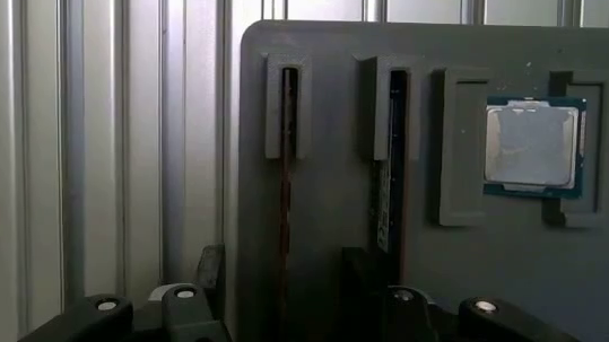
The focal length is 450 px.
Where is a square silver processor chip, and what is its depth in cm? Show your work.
Pixel: (534, 158)
Opposite edges: (532, 194), (536, 100)
Span in the image = √((536 − 532)² + (194 − 100)²) = 94 px
True span ≈ 3.5 cm
Distance = focal length × true span ÷ span in the image = 450 × 3.5 ÷ 94 = 16.8 cm
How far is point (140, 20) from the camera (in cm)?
17.4
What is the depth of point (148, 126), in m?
0.176
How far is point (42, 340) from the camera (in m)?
0.088
